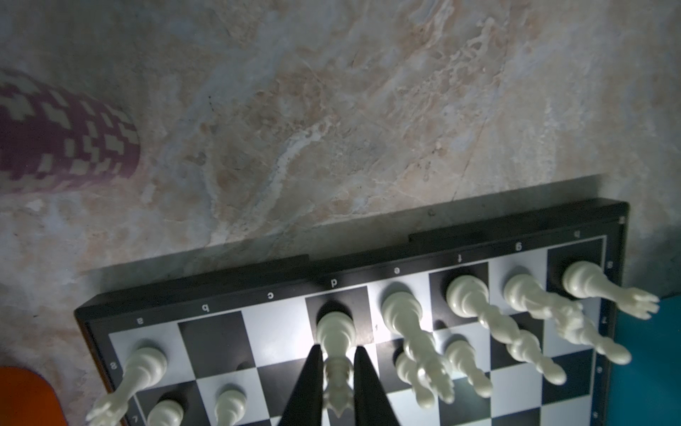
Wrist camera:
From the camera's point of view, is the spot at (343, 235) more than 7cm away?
Yes

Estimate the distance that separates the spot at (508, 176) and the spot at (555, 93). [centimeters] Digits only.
4.4

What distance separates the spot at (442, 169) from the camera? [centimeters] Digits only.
12.8

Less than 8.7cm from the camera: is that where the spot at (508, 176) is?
No

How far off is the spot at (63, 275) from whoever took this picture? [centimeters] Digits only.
12.5

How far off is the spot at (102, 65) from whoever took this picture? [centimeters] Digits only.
10.7

